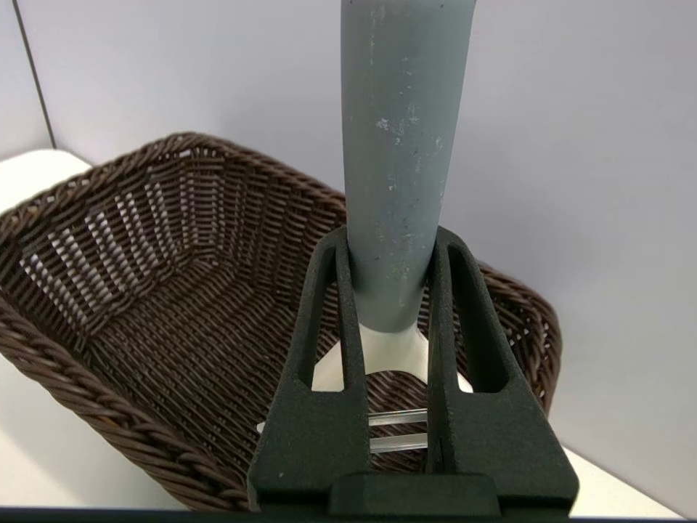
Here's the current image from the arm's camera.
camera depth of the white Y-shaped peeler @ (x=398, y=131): 105 mm.
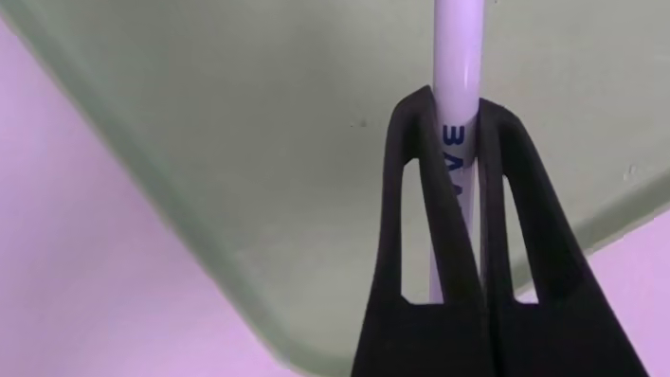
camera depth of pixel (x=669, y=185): 212 mm.
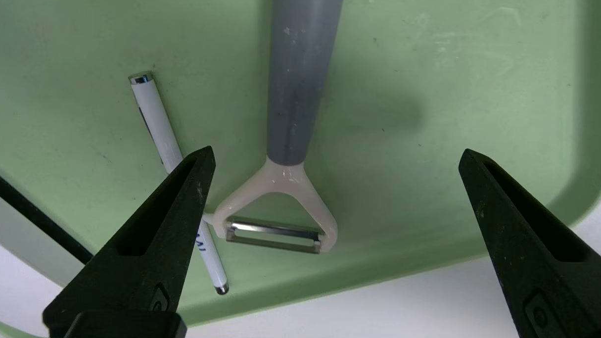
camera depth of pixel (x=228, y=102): 143 mm.
